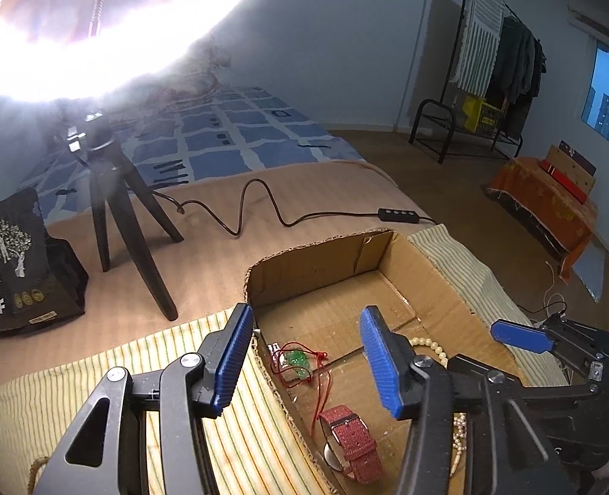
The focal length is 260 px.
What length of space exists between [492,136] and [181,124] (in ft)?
7.737

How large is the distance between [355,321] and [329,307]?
30mm

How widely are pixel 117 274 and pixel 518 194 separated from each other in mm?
1710

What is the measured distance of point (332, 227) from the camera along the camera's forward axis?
0.360 meters

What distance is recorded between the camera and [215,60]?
2.301 ft

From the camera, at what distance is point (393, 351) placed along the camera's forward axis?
0.263 ft

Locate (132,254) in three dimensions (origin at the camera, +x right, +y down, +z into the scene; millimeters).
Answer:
(-156, 7, 200)

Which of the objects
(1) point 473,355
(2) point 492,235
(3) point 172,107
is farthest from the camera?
(2) point 492,235

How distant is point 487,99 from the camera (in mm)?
1529

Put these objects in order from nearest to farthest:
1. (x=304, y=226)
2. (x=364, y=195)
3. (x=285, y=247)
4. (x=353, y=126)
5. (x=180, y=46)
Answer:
(x=285, y=247) < (x=304, y=226) < (x=364, y=195) < (x=180, y=46) < (x=353, y=126)

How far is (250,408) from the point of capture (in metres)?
0.179

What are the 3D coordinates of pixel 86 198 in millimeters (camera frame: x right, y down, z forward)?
(-417, -91, 362)

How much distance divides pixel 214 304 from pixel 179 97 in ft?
2.813

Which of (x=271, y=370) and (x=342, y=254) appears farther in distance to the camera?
(x=342, y=254)

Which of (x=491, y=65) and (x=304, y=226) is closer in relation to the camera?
(x=304, y=226)

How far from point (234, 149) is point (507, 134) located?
7.834 feet

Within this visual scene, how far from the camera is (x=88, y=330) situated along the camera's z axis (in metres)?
0.197

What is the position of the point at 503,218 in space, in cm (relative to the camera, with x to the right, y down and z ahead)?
(109.7, -15.4, 111.9)

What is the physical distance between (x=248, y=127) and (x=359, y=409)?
708 millimetres

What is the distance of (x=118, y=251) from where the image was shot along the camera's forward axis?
0.929 ft

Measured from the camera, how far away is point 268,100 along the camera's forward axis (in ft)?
3.116

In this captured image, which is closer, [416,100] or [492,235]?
[492,235]

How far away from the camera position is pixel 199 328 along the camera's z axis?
22.5cm
